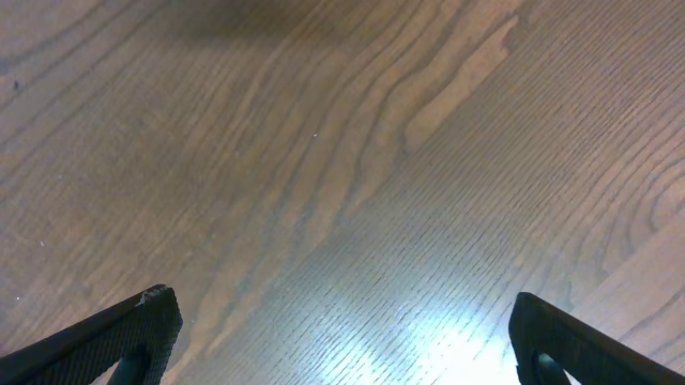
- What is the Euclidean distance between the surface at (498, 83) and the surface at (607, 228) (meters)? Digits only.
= 0.143
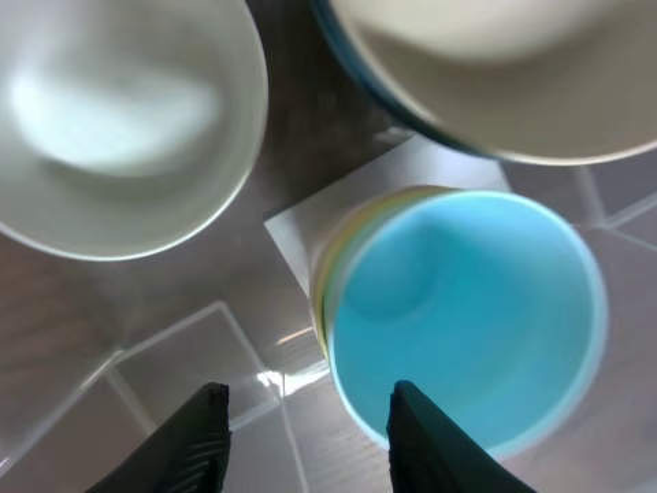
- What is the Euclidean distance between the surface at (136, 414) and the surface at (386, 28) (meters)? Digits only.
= 0.247
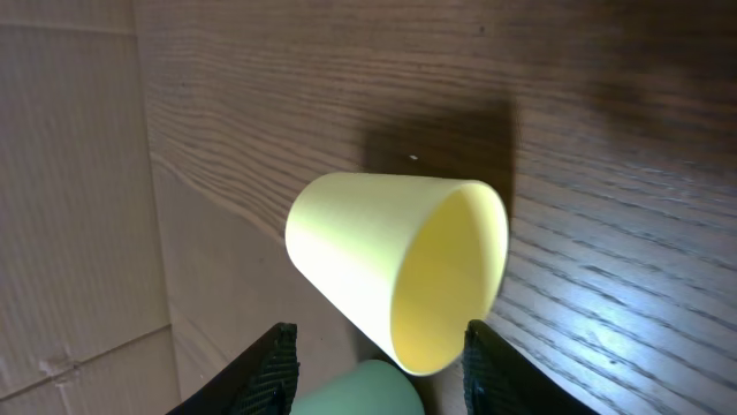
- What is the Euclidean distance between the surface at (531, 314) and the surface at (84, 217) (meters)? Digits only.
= 0.466
